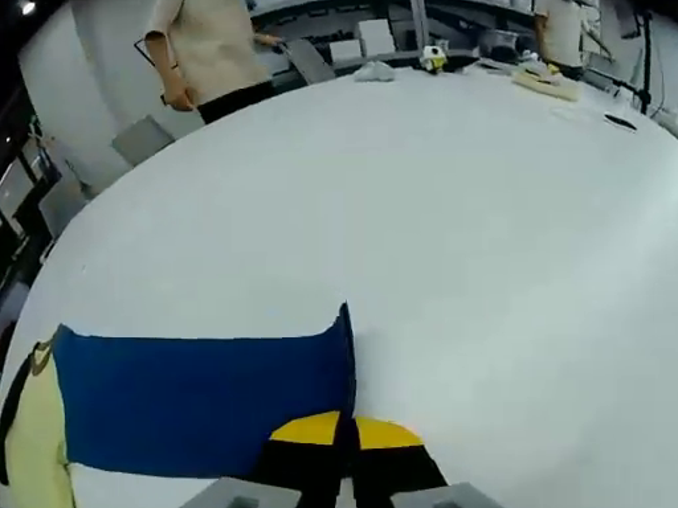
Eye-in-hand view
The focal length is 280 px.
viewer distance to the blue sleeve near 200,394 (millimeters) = 144
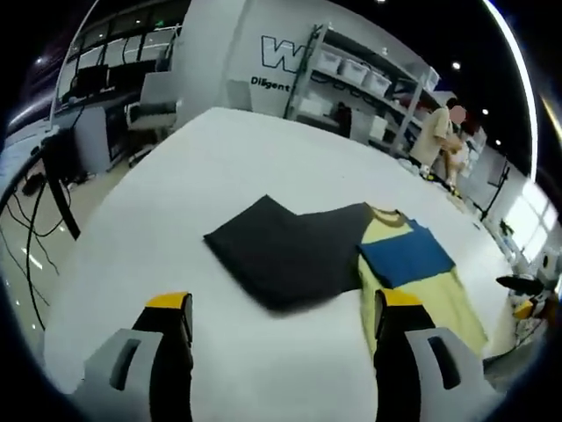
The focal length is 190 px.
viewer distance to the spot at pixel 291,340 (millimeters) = 147
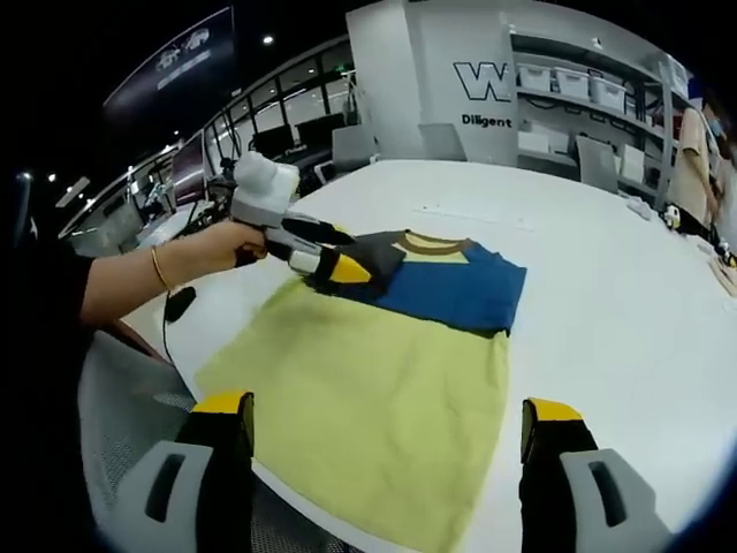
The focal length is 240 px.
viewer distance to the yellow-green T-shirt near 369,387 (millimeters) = 235
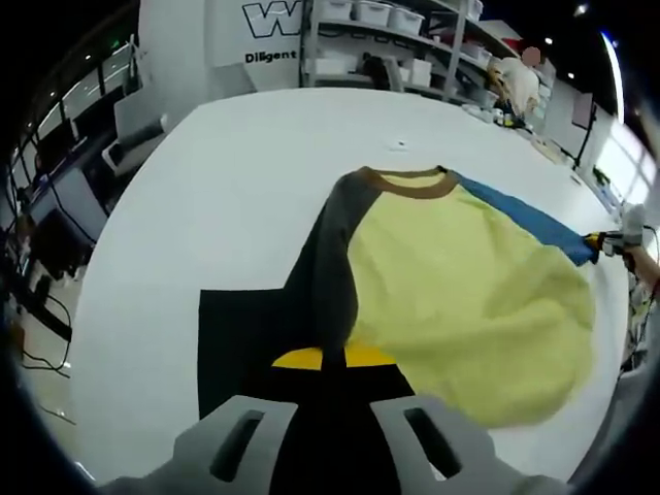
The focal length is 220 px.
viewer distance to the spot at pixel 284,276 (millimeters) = 161
